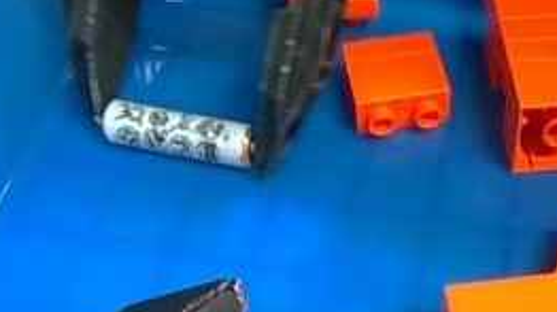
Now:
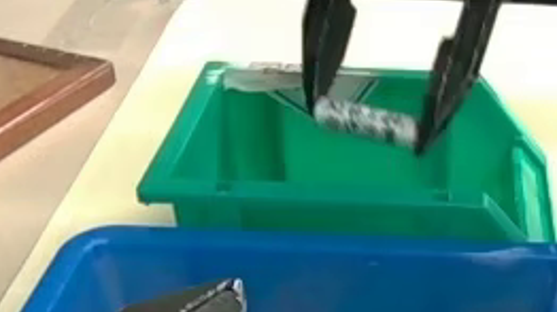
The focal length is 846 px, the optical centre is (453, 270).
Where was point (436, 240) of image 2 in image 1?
out of view
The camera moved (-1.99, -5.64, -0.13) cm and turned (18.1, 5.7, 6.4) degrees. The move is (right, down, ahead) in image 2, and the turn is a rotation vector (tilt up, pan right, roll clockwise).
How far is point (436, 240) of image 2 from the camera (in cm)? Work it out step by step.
Match in image 1: out of view, so can't triangulate
Depth by eye ~ 32.0 cm
